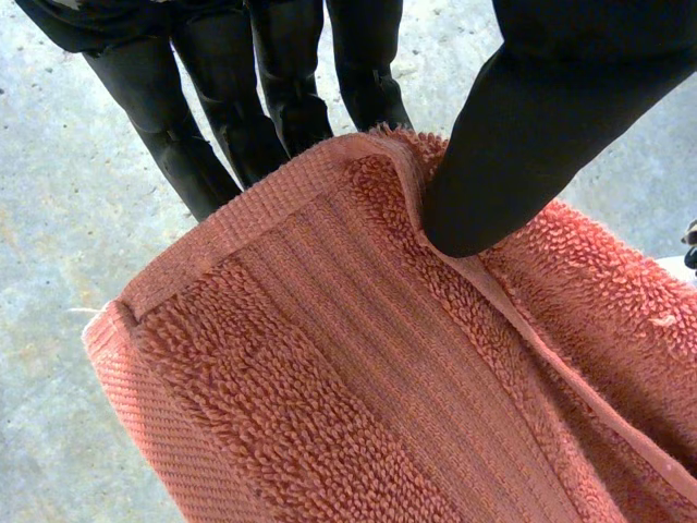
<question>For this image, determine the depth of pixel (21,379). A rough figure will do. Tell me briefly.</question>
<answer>The distance from the camera to pixel (21,379) is 54 cm.</answer>
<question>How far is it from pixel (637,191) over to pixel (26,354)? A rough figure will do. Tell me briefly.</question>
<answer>The actual distance between pixel (637,191) and pixel (26,354) is close to 115 cm.</answer>
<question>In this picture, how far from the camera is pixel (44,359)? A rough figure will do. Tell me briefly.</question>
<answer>From where the picture was taken, pixel (44,359) is about 55 cm away.</answer>
